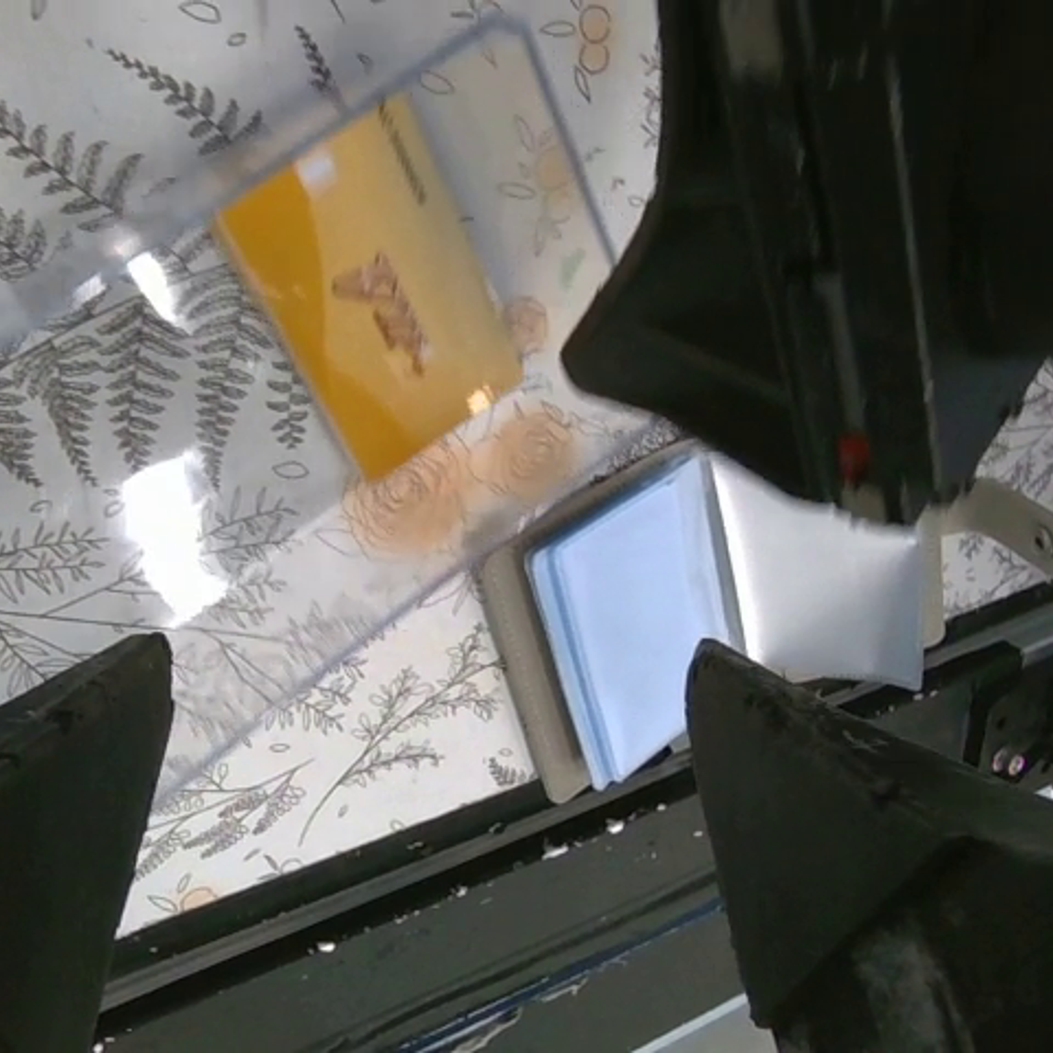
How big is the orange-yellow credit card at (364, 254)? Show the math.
True size ≈ 8.1 cm
Edge pixels: (305, 152), (462, 421)
Apparent size = sqrt((462 - 305)^2 + (421 - 152)^2) = 311 px
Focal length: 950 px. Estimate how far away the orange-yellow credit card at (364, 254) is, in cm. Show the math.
Depth = focal length * true size / apparent size = 950 * 8.1 / 311 = 24.7 cm
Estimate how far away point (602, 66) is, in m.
0.253
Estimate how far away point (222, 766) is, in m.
0.272
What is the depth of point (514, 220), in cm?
25.6
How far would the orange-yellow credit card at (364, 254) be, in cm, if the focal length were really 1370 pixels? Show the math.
Depth = focal length * true size / apparent size = 1370 * 8.1 / 311 = 35.7 cm
